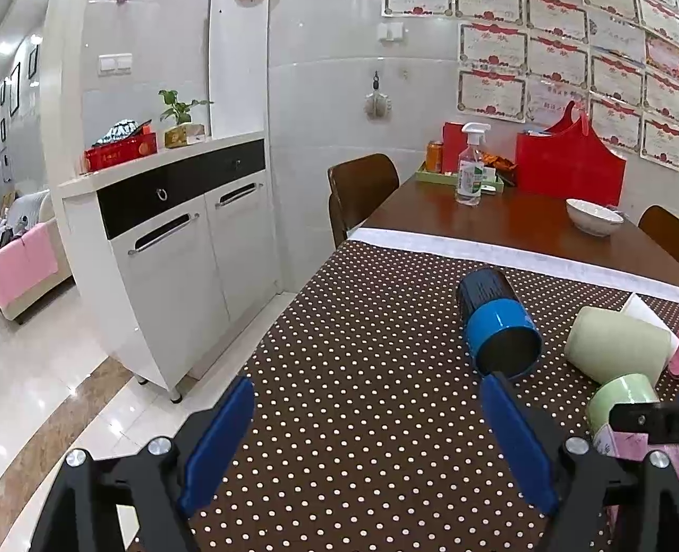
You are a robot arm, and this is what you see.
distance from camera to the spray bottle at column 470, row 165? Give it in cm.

74.2 centimetres

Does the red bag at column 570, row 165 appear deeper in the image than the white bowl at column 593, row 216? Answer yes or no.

Yes

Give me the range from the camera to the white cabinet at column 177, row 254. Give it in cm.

105.3 centimetres

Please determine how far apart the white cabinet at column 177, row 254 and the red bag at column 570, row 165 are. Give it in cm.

140.4 centimetres

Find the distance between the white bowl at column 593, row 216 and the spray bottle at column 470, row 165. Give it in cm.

33.9 centimetres

